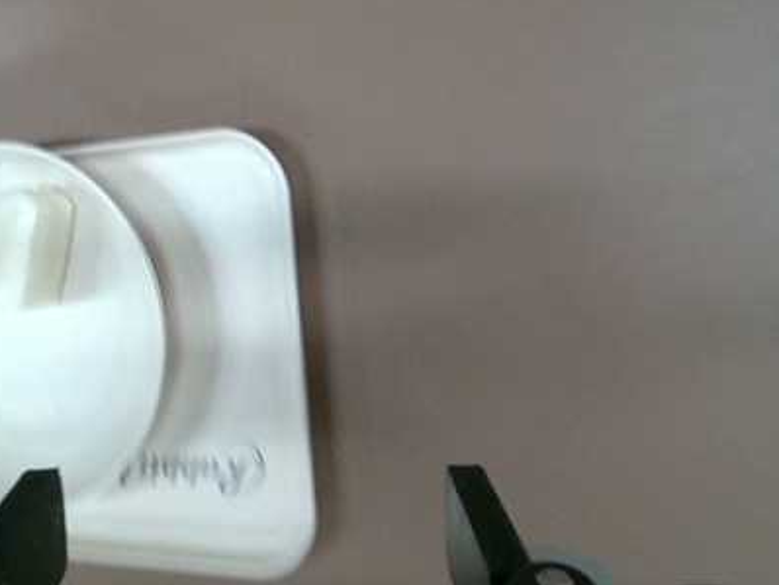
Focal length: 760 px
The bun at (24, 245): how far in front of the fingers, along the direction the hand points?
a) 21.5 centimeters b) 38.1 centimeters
a)
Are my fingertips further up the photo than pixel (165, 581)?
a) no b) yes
b)
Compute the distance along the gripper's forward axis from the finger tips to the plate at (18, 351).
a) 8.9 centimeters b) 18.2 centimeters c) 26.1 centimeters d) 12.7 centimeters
c)
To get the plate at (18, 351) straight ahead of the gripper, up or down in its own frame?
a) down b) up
a)
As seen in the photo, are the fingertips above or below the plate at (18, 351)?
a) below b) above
a)
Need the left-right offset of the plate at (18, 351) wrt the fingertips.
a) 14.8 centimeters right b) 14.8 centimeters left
b)
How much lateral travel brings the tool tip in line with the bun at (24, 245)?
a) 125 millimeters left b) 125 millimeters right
a)
